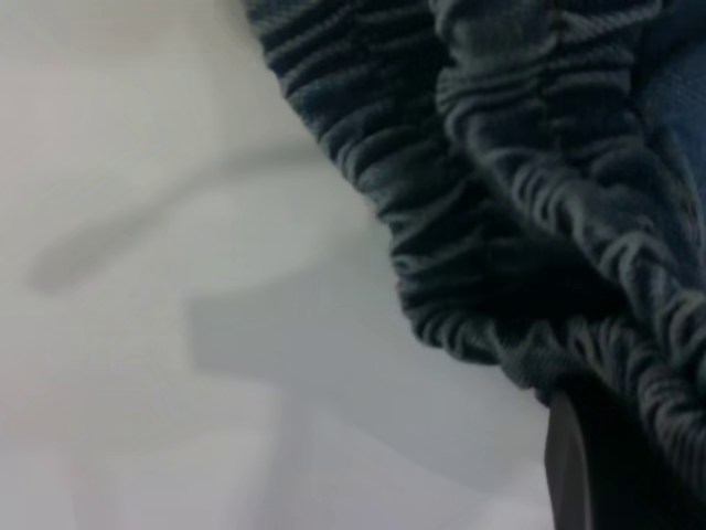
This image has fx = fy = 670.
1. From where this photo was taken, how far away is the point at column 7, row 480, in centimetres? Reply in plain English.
Depth: 16.0 centimeters.
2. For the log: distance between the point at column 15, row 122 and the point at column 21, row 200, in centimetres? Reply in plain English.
Estimated: 1.6 centimeters.
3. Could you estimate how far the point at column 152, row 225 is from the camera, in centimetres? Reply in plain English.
It's about 14.9 centimeters away.
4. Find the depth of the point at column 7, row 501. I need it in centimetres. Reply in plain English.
About 16.1 centimeters from the camera.
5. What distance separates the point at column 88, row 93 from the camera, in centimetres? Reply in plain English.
14.2 centimeters, roughly.
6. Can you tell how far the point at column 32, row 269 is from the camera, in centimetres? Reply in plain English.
14.9 centimeters from the camera.
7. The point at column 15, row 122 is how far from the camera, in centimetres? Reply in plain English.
It's roughly 14.2 centimeters from the lens.
